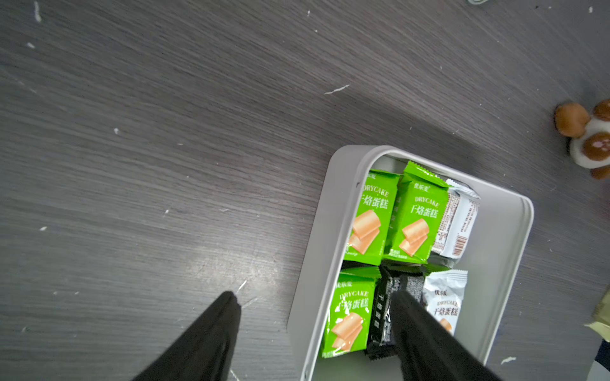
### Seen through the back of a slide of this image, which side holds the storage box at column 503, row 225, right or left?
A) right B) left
B

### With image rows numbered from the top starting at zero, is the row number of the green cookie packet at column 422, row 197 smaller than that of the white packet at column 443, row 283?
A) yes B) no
A

